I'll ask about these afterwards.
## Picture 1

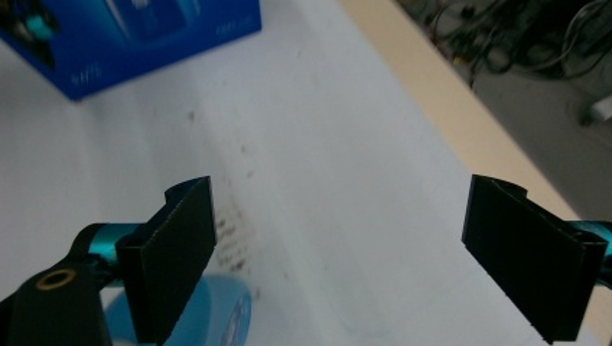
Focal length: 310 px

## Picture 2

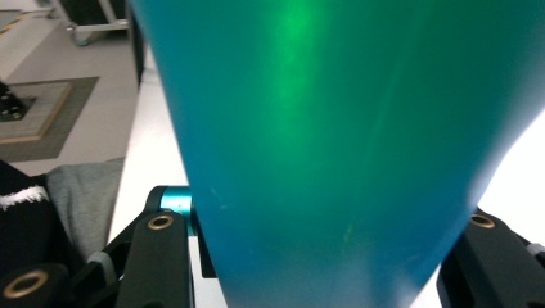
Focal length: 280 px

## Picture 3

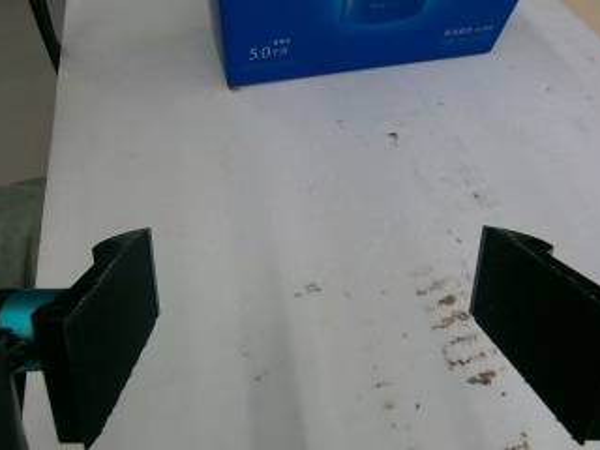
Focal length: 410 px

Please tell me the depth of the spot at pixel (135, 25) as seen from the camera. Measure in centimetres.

38.3

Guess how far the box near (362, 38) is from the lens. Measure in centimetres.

33.5

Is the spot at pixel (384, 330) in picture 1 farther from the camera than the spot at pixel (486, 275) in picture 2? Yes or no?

Yes

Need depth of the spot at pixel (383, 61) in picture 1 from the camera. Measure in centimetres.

40.3

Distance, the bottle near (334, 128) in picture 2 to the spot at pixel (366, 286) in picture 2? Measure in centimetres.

4.6

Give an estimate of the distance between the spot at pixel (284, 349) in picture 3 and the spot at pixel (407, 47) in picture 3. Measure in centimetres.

27.5

